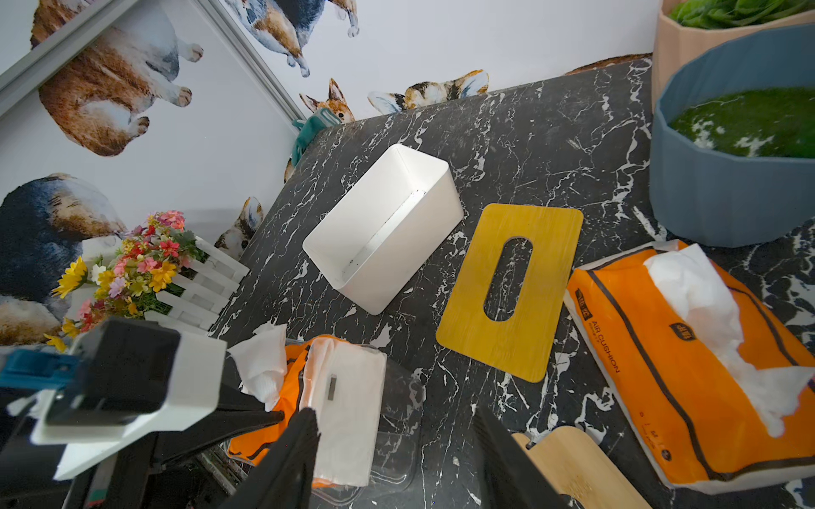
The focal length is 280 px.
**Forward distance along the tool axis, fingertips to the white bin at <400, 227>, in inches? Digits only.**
11

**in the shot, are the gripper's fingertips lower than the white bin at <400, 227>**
Yes.

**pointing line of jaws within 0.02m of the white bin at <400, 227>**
No.

